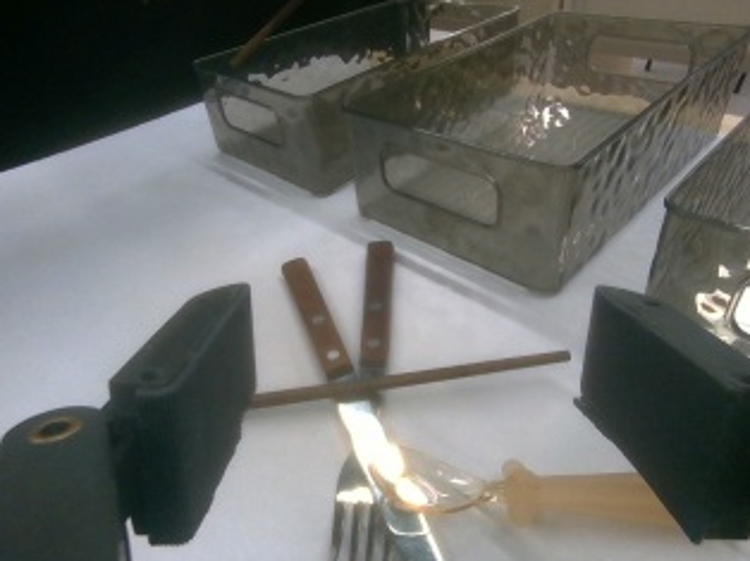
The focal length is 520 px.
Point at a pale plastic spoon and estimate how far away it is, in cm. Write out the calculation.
Position in the image: (426, 488)
Endpoints: (521, 524), (527, 470)
Size in the image = √((527 − 521)² + (524 − 470)²) = 54 px
Actual size ≈ 1.9 cm
Depth = focal length × actual size ÷ size in the image = 520 × 1.9 ÷ 54 = 18.3 cm
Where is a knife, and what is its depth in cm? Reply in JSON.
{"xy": [412, 538], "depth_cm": 18.5}
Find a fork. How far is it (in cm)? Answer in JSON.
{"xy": [359, 533], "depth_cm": 18.5}
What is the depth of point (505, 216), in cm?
26.6
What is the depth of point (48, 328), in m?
0.300
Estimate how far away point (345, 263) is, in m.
0.320
